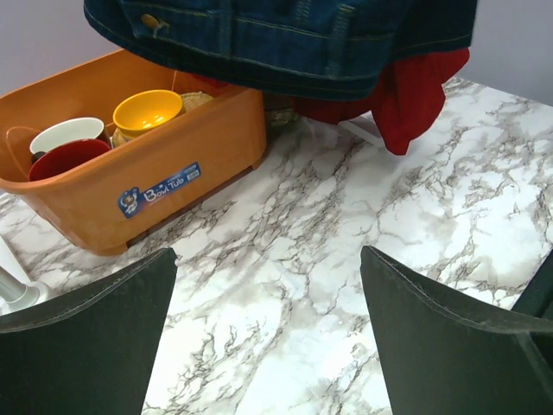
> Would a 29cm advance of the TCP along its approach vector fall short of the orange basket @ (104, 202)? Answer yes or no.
No.
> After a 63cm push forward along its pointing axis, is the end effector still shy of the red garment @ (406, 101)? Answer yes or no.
No.
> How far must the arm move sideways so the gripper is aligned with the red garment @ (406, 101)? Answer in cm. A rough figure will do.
17cm right.
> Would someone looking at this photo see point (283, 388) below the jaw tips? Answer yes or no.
Yes.
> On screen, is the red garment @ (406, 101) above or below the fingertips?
Above.
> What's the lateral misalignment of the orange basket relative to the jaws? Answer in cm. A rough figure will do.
21cm left.
